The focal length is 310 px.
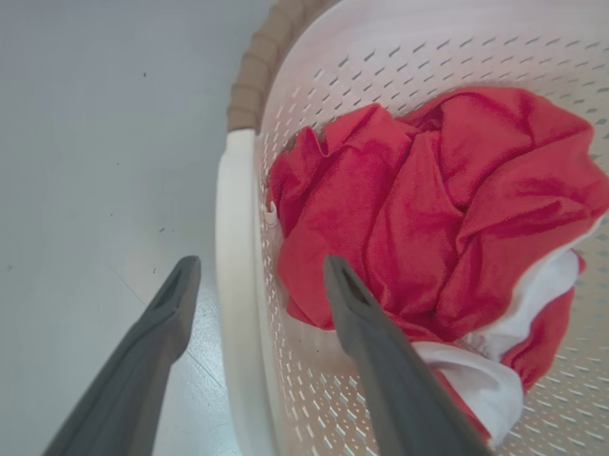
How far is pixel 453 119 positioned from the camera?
20.1 cm

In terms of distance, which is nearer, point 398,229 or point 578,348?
point 398,229

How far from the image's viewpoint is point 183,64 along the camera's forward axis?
0.23 m

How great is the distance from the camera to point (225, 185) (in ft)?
0.28

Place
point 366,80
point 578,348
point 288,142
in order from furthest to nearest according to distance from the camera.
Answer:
point 578,348 → point 288,142 → point 366,80

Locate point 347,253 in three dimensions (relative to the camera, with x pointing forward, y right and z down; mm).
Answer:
(219, 29, 17)

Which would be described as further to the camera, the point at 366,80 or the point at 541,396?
the point at 541,396

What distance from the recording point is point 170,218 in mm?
231

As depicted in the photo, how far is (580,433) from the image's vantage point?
0.640 ft

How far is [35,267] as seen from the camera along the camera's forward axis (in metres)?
0.21

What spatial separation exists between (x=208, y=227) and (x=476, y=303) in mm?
182

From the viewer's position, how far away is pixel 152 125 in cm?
22.5

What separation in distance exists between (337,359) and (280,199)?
0.12 metres

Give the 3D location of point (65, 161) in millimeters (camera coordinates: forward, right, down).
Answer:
(215, -182, -51)

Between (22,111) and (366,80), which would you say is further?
(22,111)

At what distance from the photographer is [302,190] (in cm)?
22.0

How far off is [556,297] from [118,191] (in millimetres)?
285

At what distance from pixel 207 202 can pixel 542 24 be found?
0.22 metres

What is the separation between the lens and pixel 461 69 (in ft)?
0.61

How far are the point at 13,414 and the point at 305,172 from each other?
29.7 cm

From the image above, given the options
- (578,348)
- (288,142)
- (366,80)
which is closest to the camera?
(366,80)

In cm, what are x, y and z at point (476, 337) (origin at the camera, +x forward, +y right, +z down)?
(18.8, 9.7, 6.2)

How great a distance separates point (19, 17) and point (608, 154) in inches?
17.78
